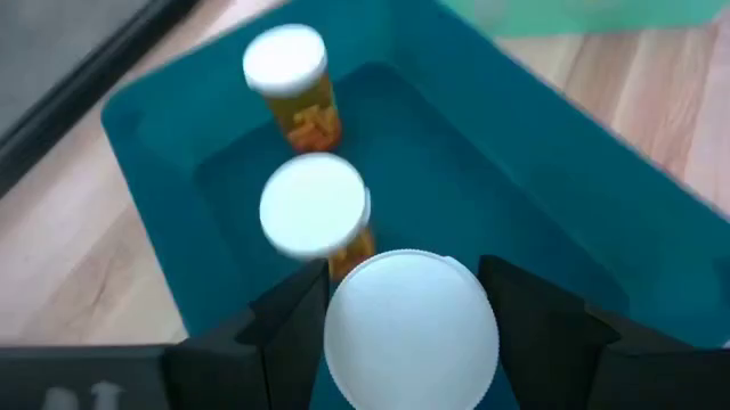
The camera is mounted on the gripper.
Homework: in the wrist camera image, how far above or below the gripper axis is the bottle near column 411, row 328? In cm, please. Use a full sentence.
Viewed through the wrist-mounted camera, the bottle near column 411, row 328 is displaced vertically from the gripper's boresight by 0.2 centimeters down.

